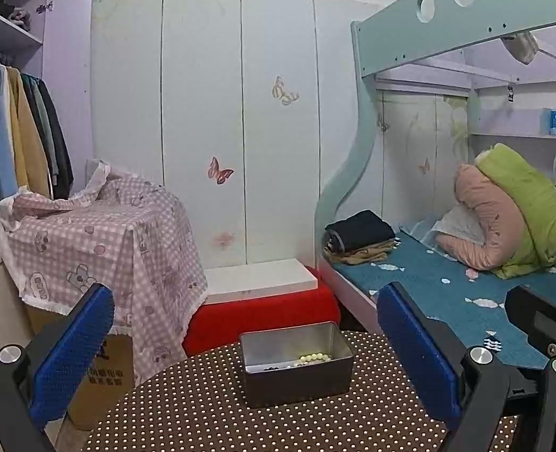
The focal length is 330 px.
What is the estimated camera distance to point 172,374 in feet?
1.509

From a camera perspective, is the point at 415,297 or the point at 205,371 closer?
the point at 205,371

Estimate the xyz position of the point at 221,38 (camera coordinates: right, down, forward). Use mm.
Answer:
(-266, -927, 1432)

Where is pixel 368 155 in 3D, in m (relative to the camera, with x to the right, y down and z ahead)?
(0.510, -0.381, 1.762)

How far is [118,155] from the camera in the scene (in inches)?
56.72

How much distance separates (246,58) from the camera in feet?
4.897

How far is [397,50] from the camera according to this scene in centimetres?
126.5

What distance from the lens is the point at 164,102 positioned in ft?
4.735

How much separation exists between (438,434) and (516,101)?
1992 millimetres

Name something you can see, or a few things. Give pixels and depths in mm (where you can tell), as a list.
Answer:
- blue mattress [485,295]: 1152 mm
- pink checked cloth [102,242]: 807 mm
- grey metal tin [295,361]

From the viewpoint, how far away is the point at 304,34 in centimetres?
153.3

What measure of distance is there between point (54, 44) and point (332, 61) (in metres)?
1.444

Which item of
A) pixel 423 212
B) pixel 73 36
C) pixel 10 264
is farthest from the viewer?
pixel 423 212

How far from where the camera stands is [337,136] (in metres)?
1.713

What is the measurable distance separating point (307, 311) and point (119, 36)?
1614mm

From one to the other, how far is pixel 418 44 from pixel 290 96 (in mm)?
716

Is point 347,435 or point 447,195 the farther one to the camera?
point 447,195

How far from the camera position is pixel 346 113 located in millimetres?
1694
